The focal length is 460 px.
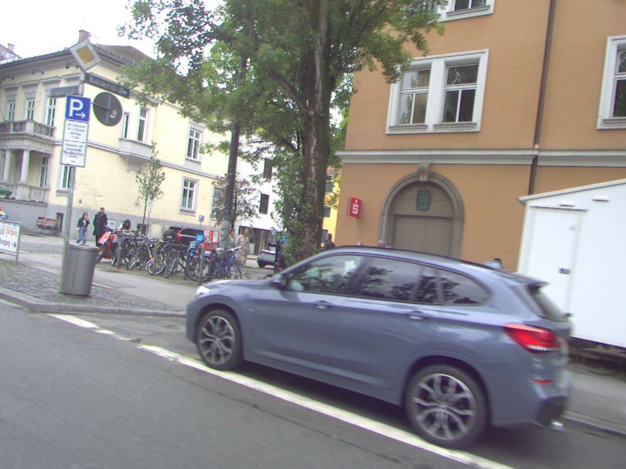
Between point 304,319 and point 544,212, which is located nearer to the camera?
point 304,319

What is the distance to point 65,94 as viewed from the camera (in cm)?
864

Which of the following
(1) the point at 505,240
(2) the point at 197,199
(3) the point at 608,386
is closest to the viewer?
(3) the point at 608,386

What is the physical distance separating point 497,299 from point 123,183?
3026 centimetres

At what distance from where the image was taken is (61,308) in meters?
7.39

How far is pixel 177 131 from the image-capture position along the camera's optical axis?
111 feet

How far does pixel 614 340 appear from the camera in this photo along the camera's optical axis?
6.95 meters

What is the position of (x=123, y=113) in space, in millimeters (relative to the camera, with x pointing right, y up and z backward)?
(-3670, 2250, -9133)

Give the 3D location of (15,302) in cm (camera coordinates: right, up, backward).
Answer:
(-481, -106, -759)

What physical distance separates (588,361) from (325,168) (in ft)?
21.7

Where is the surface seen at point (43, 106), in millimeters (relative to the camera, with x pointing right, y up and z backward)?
(-17626, 8065, -31138)

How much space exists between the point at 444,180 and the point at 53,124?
85.8 ft

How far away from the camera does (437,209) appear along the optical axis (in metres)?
15.7

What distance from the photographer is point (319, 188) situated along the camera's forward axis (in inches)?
433

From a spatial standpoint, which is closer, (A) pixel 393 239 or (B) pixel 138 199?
(A) pixel 393 239

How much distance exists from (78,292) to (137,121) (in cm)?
2472

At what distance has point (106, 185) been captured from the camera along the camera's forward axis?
96.8 feet

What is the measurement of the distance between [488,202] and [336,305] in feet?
38.3

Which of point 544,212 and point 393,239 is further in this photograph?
point 393,239

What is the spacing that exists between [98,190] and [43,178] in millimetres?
5143

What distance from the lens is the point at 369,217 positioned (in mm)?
17018

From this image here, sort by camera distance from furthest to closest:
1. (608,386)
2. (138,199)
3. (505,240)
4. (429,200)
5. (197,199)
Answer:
(197,199) > (138,199) > (429,200) > (505,240) > (608,386)

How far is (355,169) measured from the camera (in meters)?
17.5
